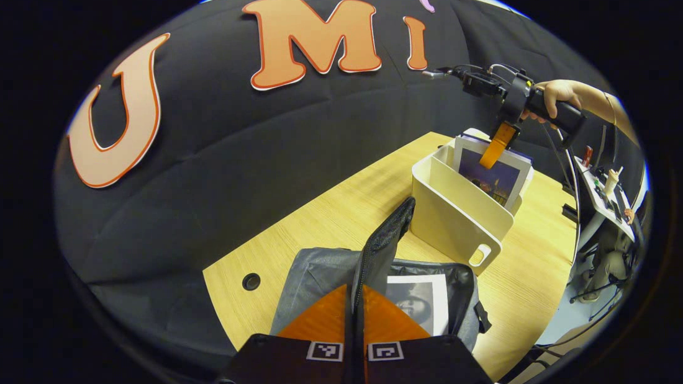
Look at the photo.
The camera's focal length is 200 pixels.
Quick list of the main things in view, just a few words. Table, grey bag, white organizer, grippers, wall letters, hand
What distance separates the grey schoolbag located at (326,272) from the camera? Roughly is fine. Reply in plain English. It's about 381 millimetres away.
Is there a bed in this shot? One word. No
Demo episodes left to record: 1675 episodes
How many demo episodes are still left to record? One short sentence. There are 1675 episodes left to record.
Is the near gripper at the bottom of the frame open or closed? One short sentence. The near gripper looks closed or nearly closed on the dark flap of the bag.
